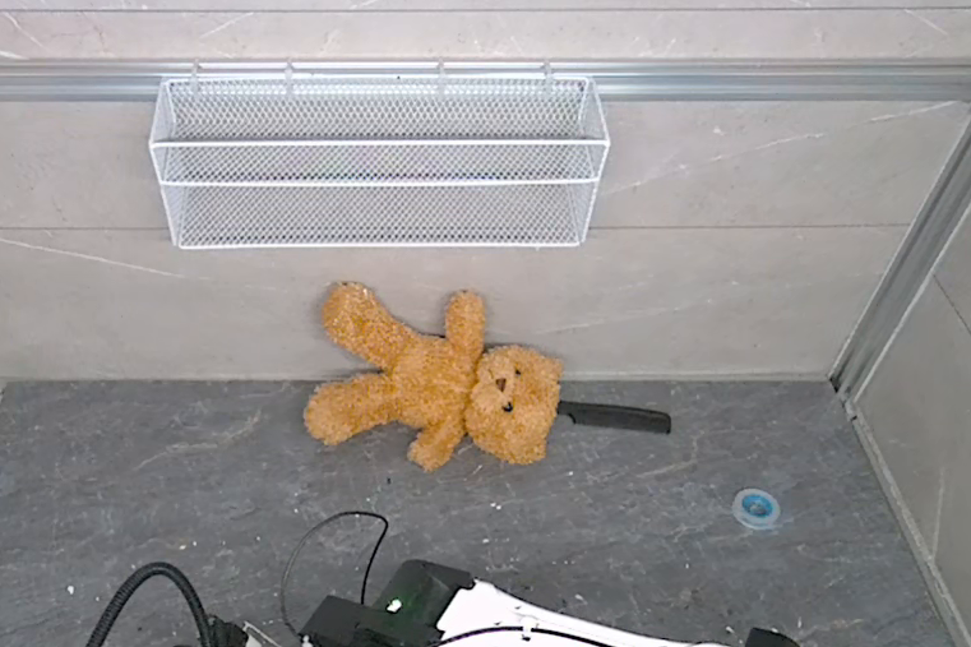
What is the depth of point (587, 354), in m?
1.23
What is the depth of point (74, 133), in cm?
99.5
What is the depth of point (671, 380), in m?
1.25
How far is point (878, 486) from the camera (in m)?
1.20
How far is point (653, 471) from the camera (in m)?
1.14
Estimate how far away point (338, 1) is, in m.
0.89
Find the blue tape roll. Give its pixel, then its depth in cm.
(754, 508), 110.1 cm
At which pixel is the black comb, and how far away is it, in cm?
(653, 420), 119.9 cm
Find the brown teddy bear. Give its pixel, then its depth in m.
(454, 393), 1.136 m
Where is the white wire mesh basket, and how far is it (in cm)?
(541, 166), 90.7 cm
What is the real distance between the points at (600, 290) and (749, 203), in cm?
19.2
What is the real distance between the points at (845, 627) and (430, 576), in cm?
61.8
